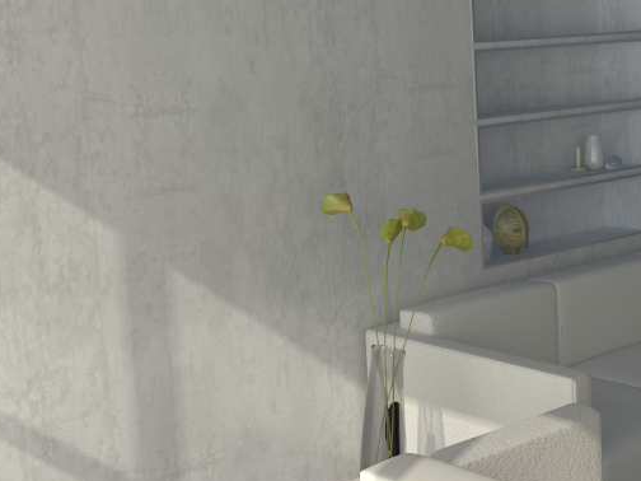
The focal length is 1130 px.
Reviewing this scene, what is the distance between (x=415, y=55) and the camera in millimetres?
3555

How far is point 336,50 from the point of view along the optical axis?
3356 millimetres

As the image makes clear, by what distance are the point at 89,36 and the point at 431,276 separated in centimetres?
142

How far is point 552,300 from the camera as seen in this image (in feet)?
12.1

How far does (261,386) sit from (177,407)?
285 millimetres

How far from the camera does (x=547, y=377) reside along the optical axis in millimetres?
2929

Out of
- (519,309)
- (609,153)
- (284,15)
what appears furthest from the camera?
(609,153)

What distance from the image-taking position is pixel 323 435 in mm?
3464

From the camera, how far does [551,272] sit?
3.88 m

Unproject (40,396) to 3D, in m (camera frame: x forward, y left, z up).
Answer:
(2.86, 0.72, -0.40)

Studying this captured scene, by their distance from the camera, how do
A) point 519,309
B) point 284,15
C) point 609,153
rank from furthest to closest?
point 609,153 → point 519,309 → point 284,15

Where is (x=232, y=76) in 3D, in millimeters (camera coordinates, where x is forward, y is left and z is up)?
(3135, 248, 458)

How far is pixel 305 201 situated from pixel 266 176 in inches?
6.5

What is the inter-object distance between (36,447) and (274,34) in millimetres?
1308

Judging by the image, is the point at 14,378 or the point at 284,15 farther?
the point at 284,15

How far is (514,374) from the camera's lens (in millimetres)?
3019

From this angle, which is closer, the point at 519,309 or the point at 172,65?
the point at 172,65

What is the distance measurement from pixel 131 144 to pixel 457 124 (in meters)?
1.21

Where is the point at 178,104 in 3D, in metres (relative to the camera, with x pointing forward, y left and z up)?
(3.04, 0.39, 0.37)

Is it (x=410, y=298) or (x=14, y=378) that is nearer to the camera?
(x=14, y=378)

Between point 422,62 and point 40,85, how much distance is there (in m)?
1.31

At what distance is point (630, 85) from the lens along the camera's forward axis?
436 centimetres

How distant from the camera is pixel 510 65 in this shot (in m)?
4.14
